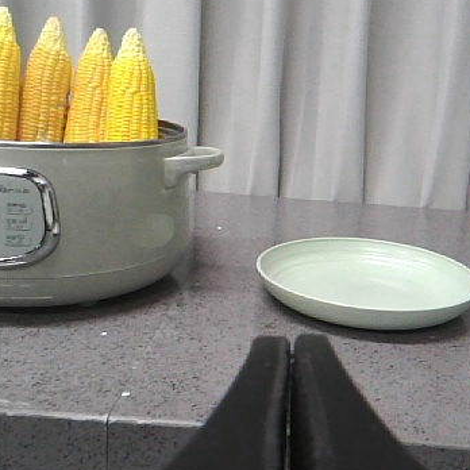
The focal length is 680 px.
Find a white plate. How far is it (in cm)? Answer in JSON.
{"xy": [343, 280], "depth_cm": 63.1}
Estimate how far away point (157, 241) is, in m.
0.55
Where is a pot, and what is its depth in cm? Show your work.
Position in the image: (2, 224)
Edges: (41, 306), (48, 143)
Size in the image = sqrt((48 - 41)^2 + (306 - 143)^2) = 163 px
Real size ≈ 12.3 cm
Depth = focal length * real size / size in the image = 680 * 12.3 / 163 = 51.3 cm
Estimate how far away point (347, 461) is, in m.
0.08
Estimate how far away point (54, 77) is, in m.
0.63
